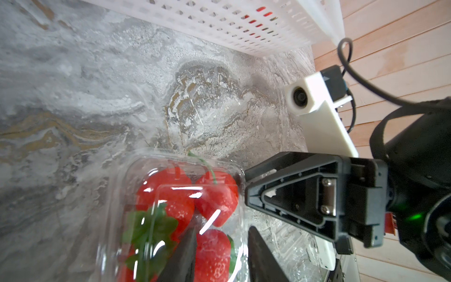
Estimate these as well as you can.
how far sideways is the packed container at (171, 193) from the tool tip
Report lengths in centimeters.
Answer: Maybe 3.2 centimeters to the left.
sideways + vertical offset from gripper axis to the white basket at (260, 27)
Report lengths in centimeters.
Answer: The gripper should go 3.6 centimeters to the right and 11.2 centimeters up.
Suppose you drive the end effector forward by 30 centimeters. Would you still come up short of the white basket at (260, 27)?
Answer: no
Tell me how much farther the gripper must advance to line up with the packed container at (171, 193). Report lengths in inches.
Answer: Close to 0.6 inches.
